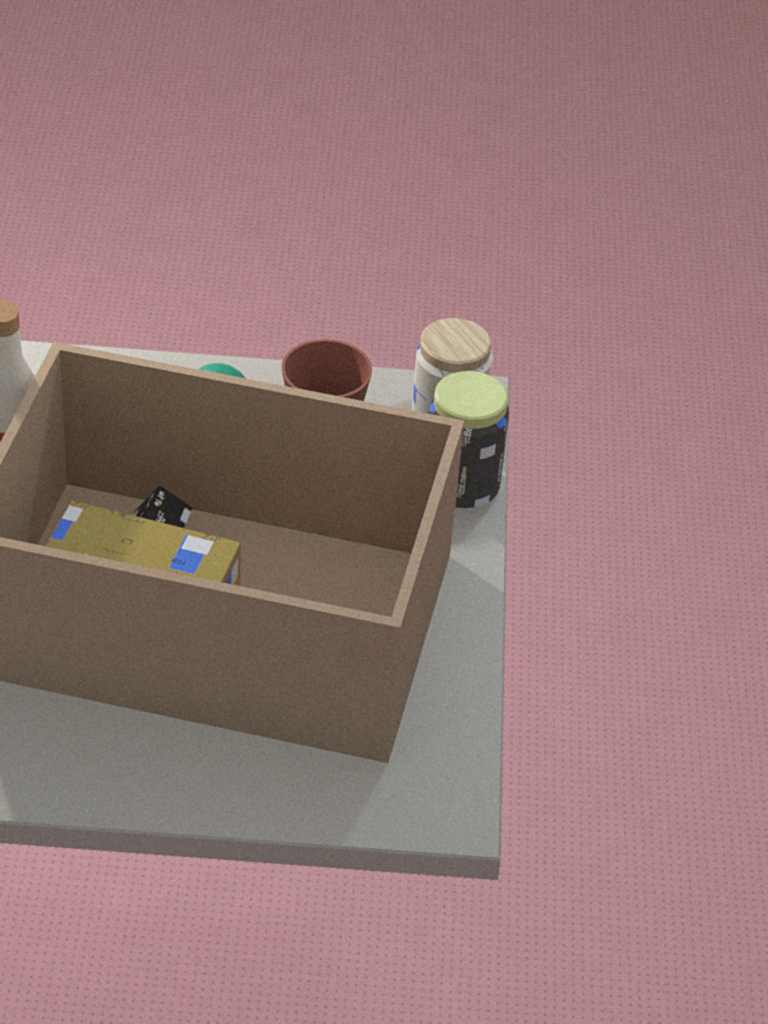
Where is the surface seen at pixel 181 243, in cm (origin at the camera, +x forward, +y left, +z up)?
(378.4, 32.6, 43.2)

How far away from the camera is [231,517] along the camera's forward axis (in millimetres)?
2215

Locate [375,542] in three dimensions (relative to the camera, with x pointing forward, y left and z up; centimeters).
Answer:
(219.4, 0.8, -2.8)

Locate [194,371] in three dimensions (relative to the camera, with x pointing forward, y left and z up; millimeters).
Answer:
(2107, 170, 126)

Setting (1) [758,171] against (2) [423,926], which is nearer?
(2) [423,926]

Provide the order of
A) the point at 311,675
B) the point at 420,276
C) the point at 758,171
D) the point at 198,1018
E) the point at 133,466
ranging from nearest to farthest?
the point at 311,675, the point at 133,466, the point at 198,1018, the point at 420,276, the point at 758,171

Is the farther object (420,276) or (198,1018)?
(420,276)

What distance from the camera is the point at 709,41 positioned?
14.111 feet

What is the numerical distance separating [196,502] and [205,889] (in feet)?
2.65

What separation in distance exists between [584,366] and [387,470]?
153.3cm

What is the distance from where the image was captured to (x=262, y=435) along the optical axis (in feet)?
7.00

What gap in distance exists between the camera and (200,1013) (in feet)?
8.99

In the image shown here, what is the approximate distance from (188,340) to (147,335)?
0.06 m

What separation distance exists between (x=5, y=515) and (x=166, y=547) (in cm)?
14.5

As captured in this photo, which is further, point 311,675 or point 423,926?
point 423,926

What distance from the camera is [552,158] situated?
13.155 feet

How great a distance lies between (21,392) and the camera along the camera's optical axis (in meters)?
2.10

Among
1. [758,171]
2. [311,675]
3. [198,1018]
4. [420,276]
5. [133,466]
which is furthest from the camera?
[758,171]

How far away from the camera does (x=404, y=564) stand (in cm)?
218.2

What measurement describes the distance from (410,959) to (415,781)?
86.6 centimetres

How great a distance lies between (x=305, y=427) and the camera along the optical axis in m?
2.12

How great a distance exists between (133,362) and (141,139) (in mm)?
1946

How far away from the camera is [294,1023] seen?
2.74 m
